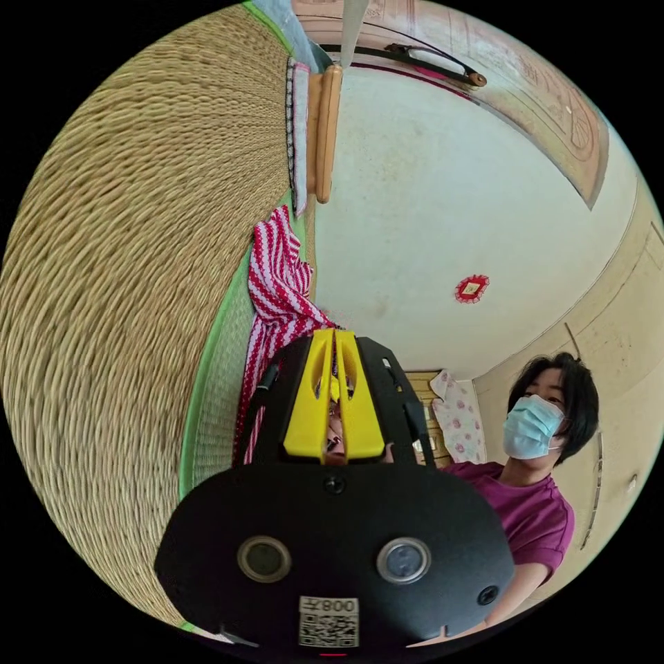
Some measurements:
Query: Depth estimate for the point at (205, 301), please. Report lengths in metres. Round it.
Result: Close to 0.16 metres.
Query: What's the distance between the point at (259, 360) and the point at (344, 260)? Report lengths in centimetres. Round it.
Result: Somewhere around 120 centimetres.
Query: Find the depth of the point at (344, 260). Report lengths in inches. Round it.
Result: The camera is 52 inches from the point at (344, 260).
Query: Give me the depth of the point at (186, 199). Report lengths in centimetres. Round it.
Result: Somewhere near 10 centimetres.
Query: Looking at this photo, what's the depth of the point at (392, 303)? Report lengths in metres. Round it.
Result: 1.71 metres.
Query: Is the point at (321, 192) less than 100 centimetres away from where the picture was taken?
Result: Yes
